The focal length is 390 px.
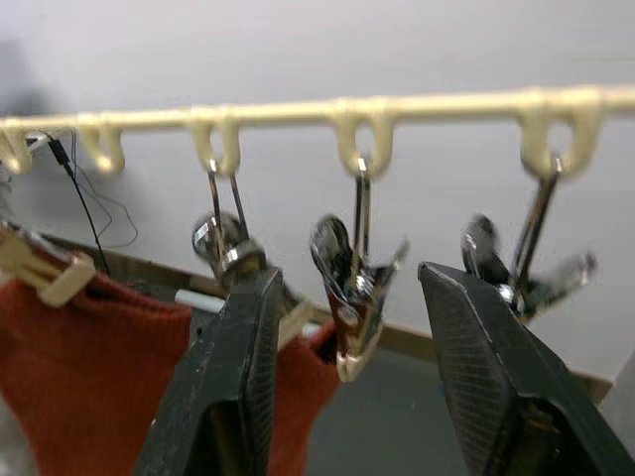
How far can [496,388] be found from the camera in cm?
6.4

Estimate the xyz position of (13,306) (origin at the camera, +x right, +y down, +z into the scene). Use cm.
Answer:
(-12.4, 2.8, 15.6)

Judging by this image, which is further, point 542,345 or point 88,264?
point 88,264

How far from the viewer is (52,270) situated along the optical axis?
0.500 feet

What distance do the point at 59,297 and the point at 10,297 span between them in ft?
0.063

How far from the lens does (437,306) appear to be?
9.5 centimetres

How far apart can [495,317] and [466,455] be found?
0.028 metres

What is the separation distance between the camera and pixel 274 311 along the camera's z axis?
0.086 metres

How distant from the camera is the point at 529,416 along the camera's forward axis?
0.060m

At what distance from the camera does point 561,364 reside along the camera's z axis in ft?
0.210

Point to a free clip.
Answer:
(349, 287)

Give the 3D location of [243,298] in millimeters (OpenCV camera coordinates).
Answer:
(-16, 13, 81)

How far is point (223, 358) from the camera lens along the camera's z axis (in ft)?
0.217

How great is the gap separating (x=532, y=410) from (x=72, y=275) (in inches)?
6.45

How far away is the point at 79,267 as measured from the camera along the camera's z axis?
0.511 feet
